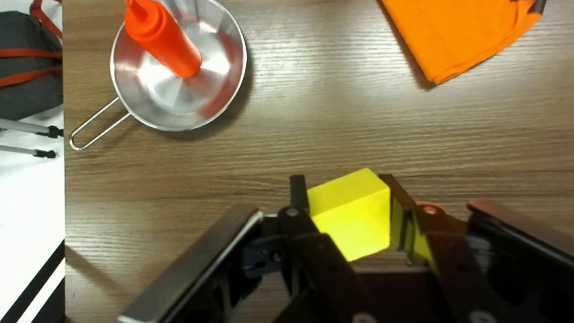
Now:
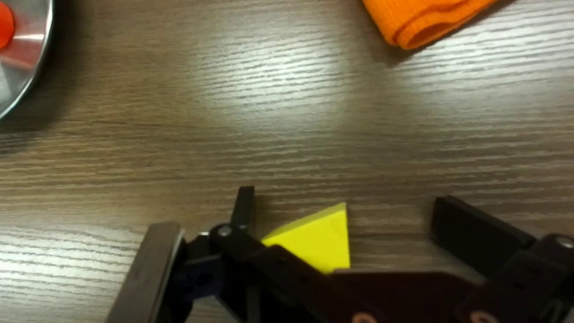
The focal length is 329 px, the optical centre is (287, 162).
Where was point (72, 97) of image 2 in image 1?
[243, 104]
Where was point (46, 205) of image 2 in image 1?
[230, 167]
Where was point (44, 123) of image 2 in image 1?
[225, 119]
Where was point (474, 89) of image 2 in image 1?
[467, 103]
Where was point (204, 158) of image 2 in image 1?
[328, 138]
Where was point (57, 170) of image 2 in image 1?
[236, 147]
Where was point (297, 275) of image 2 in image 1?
on the gripper
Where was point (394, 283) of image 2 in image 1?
on the gripper
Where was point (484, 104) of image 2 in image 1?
[472, 111]
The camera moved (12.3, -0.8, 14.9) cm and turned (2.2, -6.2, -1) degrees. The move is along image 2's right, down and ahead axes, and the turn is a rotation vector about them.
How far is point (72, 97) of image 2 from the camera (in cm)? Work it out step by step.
Same point in image 1: (243, 104)
Lens distortion: small
With the camera's turn undone = (243, 104) rotated by (-2.2, 6.2, 1) degrees = (280, 117)
Parallax in x = 280 − 72 = 208 px
Pixels from centre = 280 − 287 = -7 px
Depth = (focal length × move right − pixels from centre × move ahead) ÷ parallax = (329 × 12.3 − (-7) × 14.9) ÷ 208 = (4046.7 − (-104.3)) ÷ 208 = 4151 ÷ 208 = 20.0 cm
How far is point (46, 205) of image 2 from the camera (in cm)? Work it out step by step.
Same point in image 1: (230, 167)
Lens distortion: small
With the camera's turn undone = (230, 167) rotated by (-2.2, 6.2, 1) degrees = (266, 179)
Parallax in x = 266 − 46 = 220 px
Pixels from centre = 266 − 287 = -21 px
Depth = (focal length × move right − pixels from centre × move ahead) ÷ parallax = (329 × 12.3 − (-21) × 14.9) ÷ 220 = (4046.7 − (-312.9)) ÷ 220 = 4359.6 ÷ 220 = 19.8 cm
